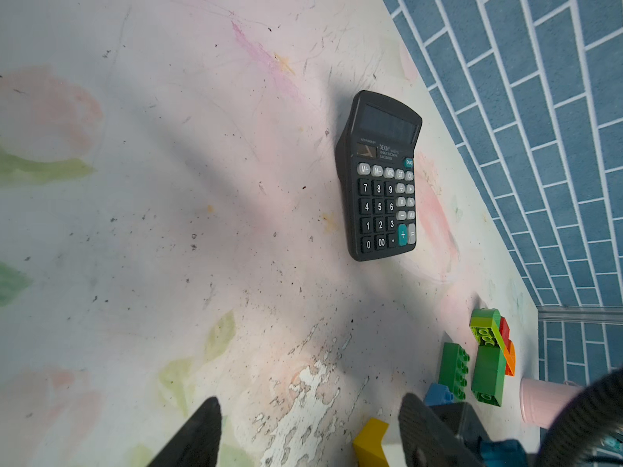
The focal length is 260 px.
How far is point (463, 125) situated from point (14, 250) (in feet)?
1.931

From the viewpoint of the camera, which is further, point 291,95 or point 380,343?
point 380,343

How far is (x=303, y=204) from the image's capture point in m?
0.228

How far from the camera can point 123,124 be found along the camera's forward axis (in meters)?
0.151

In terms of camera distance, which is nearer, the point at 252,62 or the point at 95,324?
the point at 95,324

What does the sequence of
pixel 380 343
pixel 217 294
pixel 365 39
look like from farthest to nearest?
pixel 365 39
pixel 380 343
pixel 217 294

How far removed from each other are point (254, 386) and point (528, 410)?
66.6 cm

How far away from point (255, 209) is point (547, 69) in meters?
0.483

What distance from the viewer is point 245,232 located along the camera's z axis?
0.189 meters

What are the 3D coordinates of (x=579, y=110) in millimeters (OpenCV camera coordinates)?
(415, -177, 419)

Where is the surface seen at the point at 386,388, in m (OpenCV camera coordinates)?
(0.079, 0.152, 0.264)

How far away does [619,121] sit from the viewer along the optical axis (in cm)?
41.2

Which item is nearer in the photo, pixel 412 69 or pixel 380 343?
pixel 380 343

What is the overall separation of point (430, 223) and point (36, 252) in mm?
404

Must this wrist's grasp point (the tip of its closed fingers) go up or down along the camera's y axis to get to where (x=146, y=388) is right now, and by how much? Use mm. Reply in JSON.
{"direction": "down", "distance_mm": 22}

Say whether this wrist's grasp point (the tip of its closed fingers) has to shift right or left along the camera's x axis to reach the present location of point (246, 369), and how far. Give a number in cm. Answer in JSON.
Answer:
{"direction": "left", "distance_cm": 4.4}

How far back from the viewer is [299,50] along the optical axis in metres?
0.256

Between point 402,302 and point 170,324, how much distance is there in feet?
0.815

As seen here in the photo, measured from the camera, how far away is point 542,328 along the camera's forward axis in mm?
793

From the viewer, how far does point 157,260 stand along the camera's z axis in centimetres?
15.0

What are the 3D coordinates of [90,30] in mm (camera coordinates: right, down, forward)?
(-120, -104, 150)

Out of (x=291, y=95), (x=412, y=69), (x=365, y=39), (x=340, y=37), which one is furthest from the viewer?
(x=412, y=69)

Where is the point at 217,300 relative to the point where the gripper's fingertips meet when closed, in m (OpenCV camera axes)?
(-0.061, -0.015, 0.076)

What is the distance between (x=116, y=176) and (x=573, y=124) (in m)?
0.618

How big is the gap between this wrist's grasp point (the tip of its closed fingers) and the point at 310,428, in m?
0.137

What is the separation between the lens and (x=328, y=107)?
10.64 inches

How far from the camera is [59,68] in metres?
0.138
